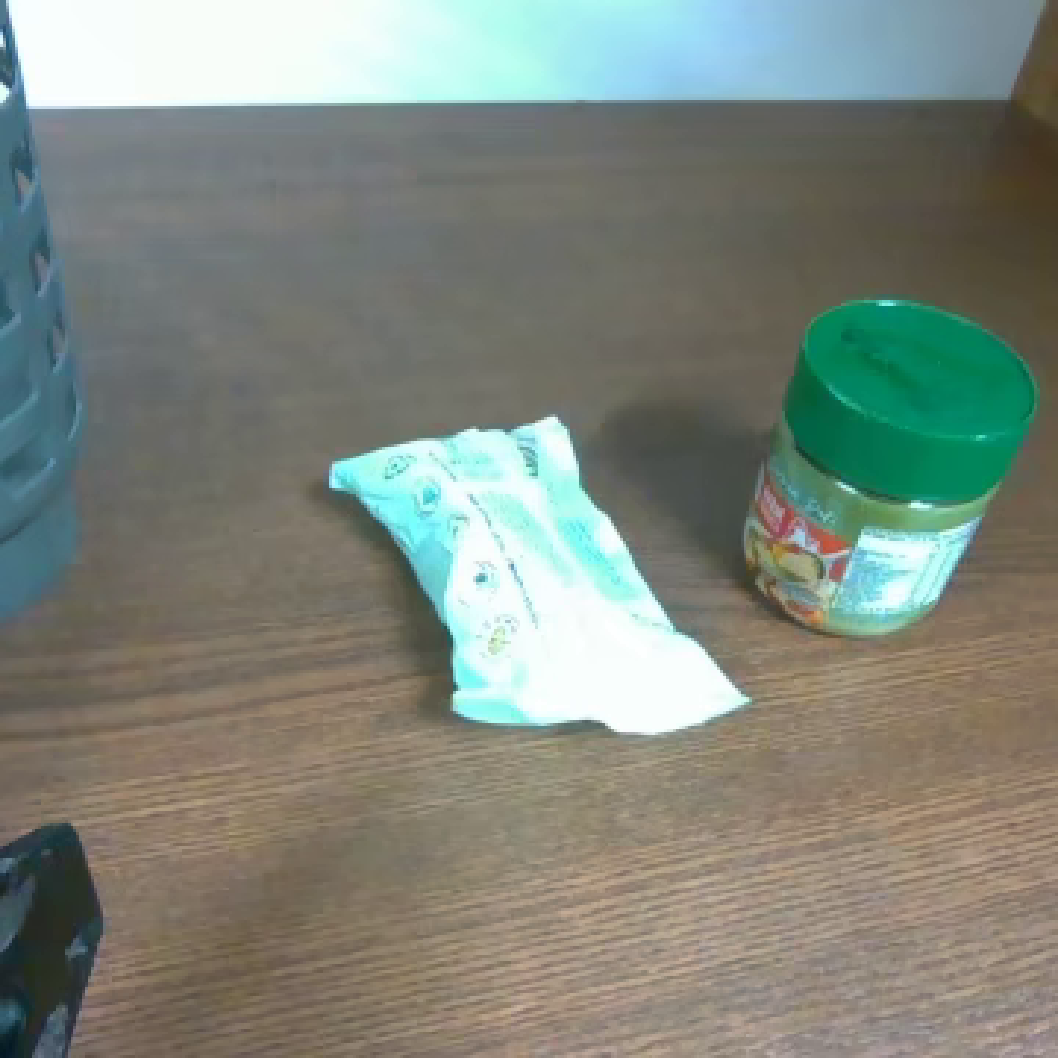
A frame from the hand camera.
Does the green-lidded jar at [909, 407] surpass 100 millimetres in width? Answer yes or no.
no
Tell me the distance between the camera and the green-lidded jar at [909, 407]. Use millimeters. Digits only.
250
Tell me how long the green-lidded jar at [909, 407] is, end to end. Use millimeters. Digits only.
99
